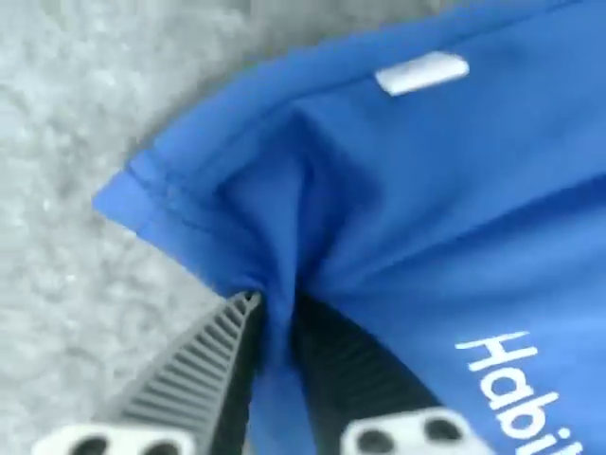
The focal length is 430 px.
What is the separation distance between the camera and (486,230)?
5.11 inches

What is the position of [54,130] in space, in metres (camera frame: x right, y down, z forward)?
(-0.073, -0.029, 0.131)

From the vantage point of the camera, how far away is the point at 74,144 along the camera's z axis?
0.435ft

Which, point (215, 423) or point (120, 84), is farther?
point (120, 84)

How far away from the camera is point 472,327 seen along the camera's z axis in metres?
0.14

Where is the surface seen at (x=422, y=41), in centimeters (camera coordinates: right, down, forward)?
(3.4, -4.9, 11.5)

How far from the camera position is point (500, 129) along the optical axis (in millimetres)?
119

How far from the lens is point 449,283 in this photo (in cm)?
13.3

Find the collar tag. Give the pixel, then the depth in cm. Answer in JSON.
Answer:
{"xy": [421, 72], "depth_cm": 11.6}

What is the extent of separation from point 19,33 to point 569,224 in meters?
0.17

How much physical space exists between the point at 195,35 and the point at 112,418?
0.323 feet

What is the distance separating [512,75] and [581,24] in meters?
0.02

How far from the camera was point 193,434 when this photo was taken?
0.08m

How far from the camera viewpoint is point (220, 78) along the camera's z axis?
0.13m

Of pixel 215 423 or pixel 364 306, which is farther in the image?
pixel 364 306

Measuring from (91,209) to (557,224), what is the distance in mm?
144

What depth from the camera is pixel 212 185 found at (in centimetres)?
12.2
